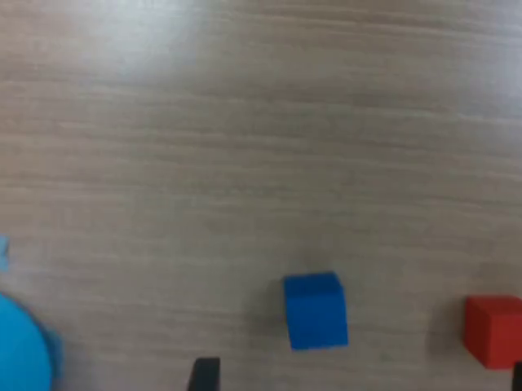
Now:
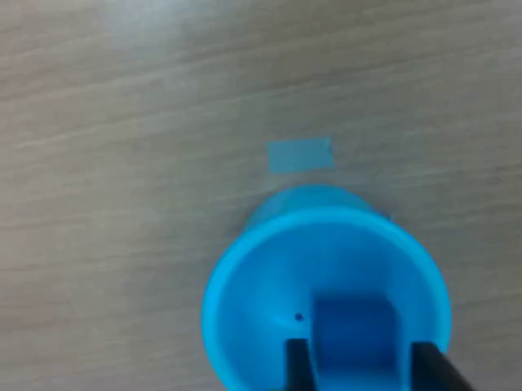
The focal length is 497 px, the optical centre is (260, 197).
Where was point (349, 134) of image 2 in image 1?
[29, 241]
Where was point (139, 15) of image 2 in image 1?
out of view
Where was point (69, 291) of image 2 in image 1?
out of view
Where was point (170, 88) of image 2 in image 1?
out of view
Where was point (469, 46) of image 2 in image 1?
[162, 183]
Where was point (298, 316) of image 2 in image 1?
out of view
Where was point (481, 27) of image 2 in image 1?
[176, 167]
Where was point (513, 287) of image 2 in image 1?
out of view
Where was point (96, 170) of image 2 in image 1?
out of view
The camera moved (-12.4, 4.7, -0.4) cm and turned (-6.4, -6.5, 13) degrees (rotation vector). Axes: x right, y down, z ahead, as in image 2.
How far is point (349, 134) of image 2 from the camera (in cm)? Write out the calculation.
Same point in image 1: (29, 241)
Lens distortion: small
Without the rotation = (29, 241) rotated by (6.4, 6.5, -13) degrees = (104, 227)
Shift in x = 104 − 349 = -245 px
Pixels from centre = 104 − 260 = -156 px
Depth = (focal length × move right − pixels from centre × move ahead) ÷ shift = (497 × (-12.4) − (-156) × (-0.4)) ÷ (-245) = (-6162.8 − 62.4) ÷ (-245) = -6225.2 ÷ (-245) = 25.4 cm
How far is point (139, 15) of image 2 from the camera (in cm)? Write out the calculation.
Same point in image 1: out of view, so can't triangulate
Depth by eye ≈ 24.6 cm
